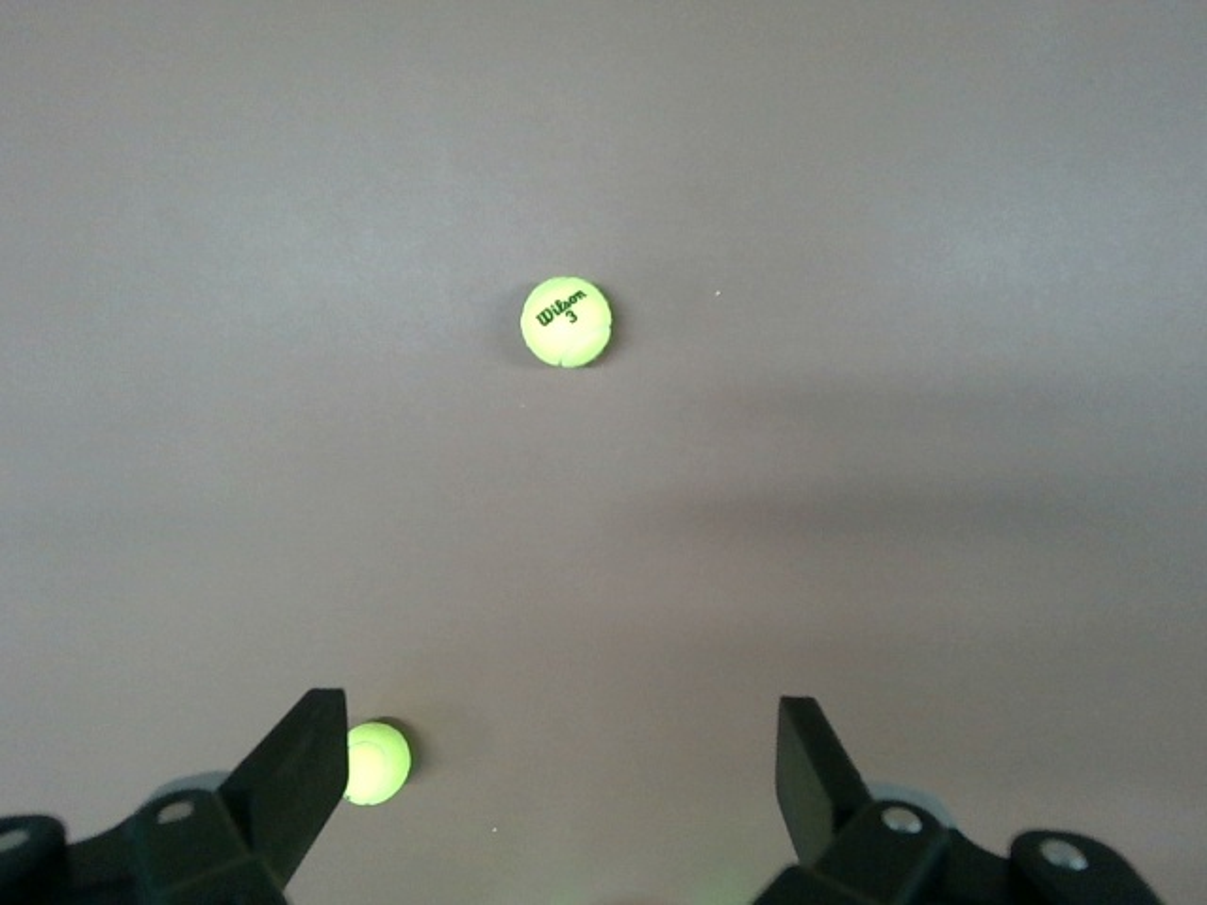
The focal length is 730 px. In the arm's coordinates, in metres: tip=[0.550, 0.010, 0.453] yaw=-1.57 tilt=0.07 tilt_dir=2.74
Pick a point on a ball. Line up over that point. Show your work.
Ball: pixel (568, 315)
Spot straight below the gripper: (611, 453)
Offset right in the image ≈ -0.029 m
Offset up in the image ≈ 0.112 m
Image right, in the arm's axes = (cos(yaw), sin(yaw)) = (cos(-1.57), sin(-1.57)) = (0.001, -1.000)
Image up, in the arm's axes = (-sin(yaw), cos(yaw)) = (1.000, 0.001)
Move = offset right × image right + offset up × image up = -0.029 × (0.001, -1.000) + 0.112 × (1.000, 0.001) = (0.112, 0.029) m
Target = tip + move = (0.550, 0.010) + (0.112, 0.029) = (0.662, 0.039) m
Length of the move = √(0.112² + 0.029²) = 0.116 m
Lined up before moving (within 0.02 m)? 0.116 ≥ 0.02, so no
